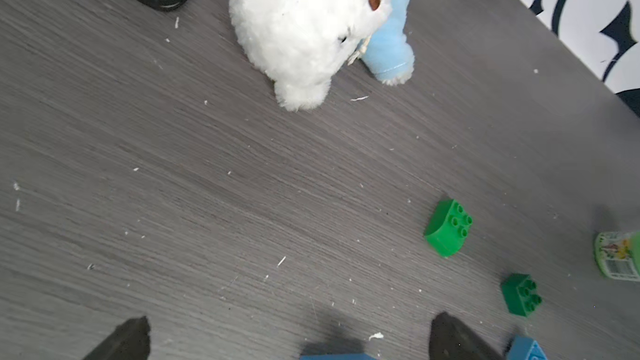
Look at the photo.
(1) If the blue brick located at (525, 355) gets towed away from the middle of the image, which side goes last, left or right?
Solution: left
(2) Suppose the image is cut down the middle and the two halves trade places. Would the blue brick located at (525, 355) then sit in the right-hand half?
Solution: no
